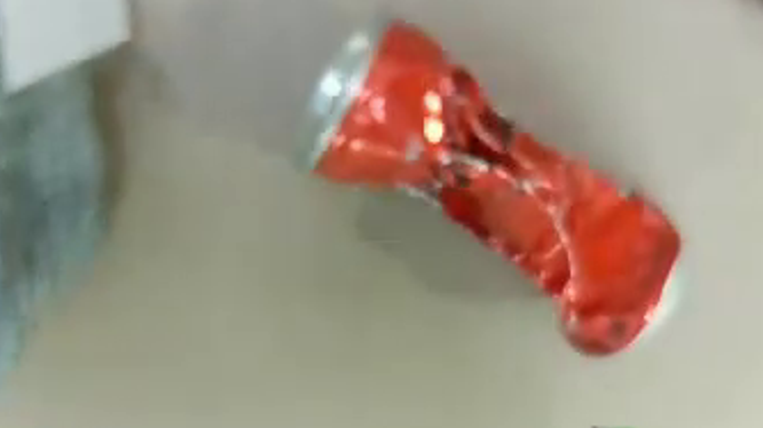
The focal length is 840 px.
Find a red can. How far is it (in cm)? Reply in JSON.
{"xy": [496, 186], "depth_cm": 22.6}
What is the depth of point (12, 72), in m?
0.179
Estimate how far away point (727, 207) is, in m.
0.284
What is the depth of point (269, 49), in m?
0.254
